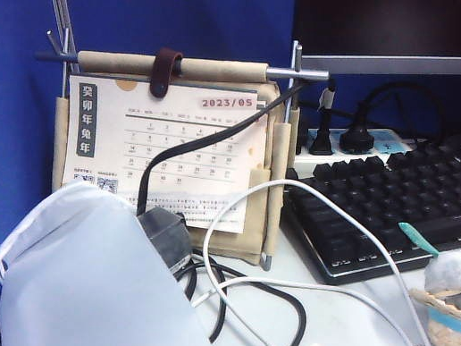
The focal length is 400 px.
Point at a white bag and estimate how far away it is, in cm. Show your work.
Location: (99, 325)
Endpoints: (0, 318), (188, 302)
Size in pixels = √((188 − 0)² + (318 − 302)²) = 189 px
True size ≈ 10.6 cm
Depth = focal length × true size ÷ size in pixels = 400 × 10.6 ÷ 189 = 22.4 cm
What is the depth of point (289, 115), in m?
0.321
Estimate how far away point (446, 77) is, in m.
0.525
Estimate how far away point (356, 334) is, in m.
0.285
